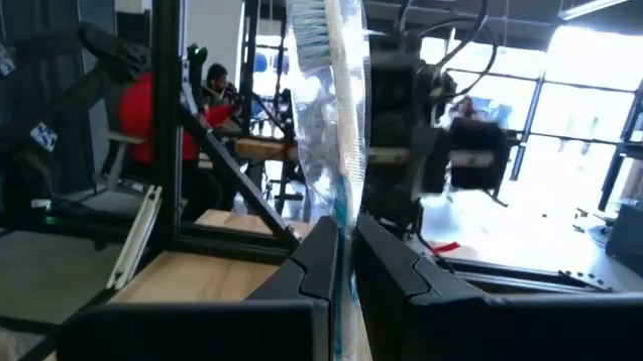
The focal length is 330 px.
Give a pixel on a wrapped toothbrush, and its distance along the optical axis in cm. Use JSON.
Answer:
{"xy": [326, 110], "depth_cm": 11.0}

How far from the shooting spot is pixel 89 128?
2.585m

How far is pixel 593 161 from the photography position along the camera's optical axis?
12.947 ft

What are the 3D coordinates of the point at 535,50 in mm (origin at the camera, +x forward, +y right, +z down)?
(3887, 2547, -1544)

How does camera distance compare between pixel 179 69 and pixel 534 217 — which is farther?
pixel 534 217

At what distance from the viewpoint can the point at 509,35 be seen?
3.880 m

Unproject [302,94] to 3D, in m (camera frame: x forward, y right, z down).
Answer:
(0.111, -0.007, -0.029)

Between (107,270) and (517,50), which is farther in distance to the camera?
(517,50)

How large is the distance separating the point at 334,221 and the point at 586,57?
5088 mm

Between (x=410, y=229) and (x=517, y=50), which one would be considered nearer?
(x=410, y=229)

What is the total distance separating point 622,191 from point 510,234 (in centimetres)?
142.6

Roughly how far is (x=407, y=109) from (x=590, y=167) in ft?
15.941

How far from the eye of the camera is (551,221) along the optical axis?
339.8 cm

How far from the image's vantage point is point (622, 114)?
387.8cm

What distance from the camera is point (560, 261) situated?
2.524 meters

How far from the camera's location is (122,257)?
44.0 centimetres

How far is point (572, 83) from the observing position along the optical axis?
154.44 inches

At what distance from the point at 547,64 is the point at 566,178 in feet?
4.695
